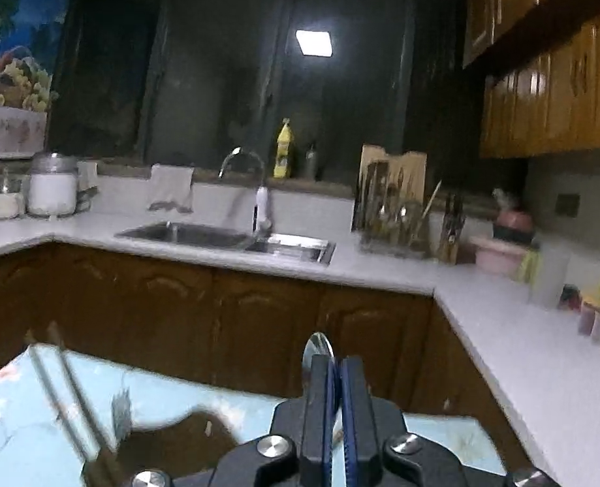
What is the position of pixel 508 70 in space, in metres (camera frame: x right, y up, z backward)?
(0.847, 0.732, -1.399)

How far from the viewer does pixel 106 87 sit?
2024 mm

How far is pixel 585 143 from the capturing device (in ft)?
2.627

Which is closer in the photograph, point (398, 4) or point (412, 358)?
point (412, 358)

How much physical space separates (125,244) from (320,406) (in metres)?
1.403

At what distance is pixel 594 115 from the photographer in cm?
75.5

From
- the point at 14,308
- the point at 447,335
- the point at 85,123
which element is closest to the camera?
the point at 447,335

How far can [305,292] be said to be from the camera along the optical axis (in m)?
1.283

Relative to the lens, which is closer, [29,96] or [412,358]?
[412,358]

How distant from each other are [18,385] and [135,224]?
4.146 ft

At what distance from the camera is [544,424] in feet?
1.492

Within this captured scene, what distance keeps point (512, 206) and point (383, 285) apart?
2.995 ft

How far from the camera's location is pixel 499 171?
1.778 meters

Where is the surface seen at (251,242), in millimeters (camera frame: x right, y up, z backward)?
(-196, 4, -1605)

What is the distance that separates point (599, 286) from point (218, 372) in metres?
1.345

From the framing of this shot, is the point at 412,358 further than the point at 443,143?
No

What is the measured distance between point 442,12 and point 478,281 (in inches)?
54.87

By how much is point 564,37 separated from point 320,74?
1218mm

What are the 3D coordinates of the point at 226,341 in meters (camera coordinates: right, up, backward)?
(-0.258, -0.337, -1.349)

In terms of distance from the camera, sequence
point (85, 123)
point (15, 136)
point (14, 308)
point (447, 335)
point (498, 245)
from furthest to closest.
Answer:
point (85, 123)
point (15, 136)
point (498, 245)
point (14, 308)
point (447, 335)

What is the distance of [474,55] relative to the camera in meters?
1.497

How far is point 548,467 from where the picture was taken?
366 millimetres

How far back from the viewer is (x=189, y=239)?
5.136 feet
